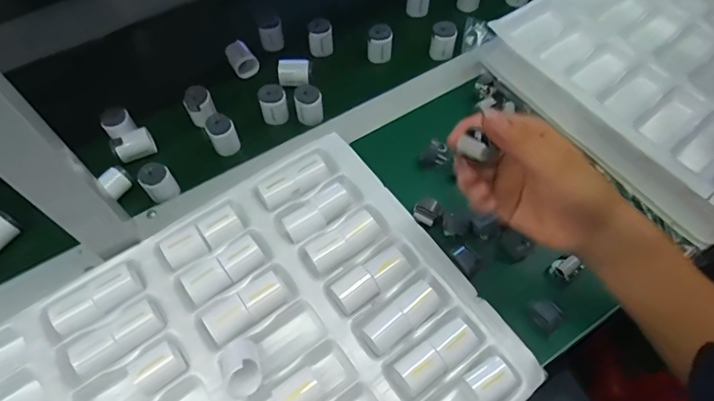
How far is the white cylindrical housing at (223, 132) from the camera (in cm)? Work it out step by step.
Edges: (213, 114), (232, 155)
True span ~ 5.1 cm
Span in pixels = sqrt((232 - 213)**2 + (155 - 114)**2) = 45 px
Focal length ~ 460 px
Depth = focal length * true span / span in pixels = 460 * 5.1 / 45 = 52.1 cm
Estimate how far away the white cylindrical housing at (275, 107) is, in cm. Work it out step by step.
Edges: (273, 83), (273, 125)
True span ~ 4.8 cm
Span in pixels = 125 - 83 = 42 px
Depth = focal length * true span / span in pixels = 460 * 4.8 / 42 = 52.6 cm
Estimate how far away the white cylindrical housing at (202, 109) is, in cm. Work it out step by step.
Edges: (186, 89), (205, 126)
True span ~ 4.8 cm
Span in pixels = sqrt((205 - 186)**2 + (126 - 89)**2) = 42 px
Depth = focal length * true span / span in pixels = 460 * 4.8 / 42 = 52.6 cm
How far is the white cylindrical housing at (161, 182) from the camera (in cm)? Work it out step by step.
Edges: (145, 164), (168, 200)
True span ~ 4.5 cm
Span in pixels = sqrt((168 - 145)**2 + (200 - 164)**2) = 43 px
Depth = focal length * true span / span in pixels = 460 * 4.5 / 43 = 48.1 cm
